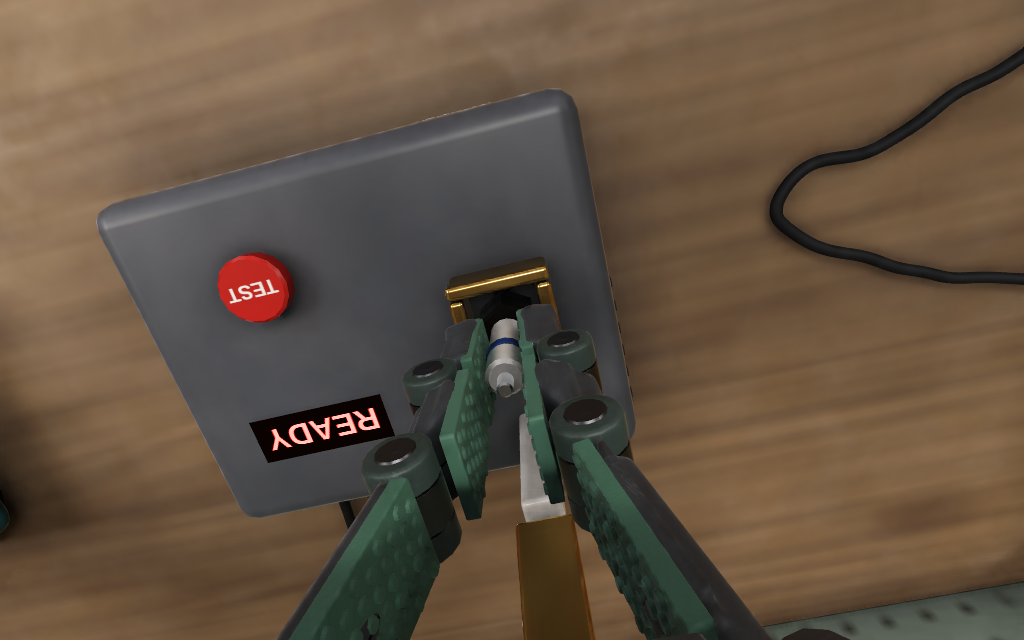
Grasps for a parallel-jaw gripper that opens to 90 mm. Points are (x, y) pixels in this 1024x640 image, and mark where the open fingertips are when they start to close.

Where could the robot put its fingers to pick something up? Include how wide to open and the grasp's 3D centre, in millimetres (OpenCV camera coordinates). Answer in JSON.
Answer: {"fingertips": [[219, 230], [299, 334]], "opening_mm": 50, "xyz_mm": [-102, -14, 214]}

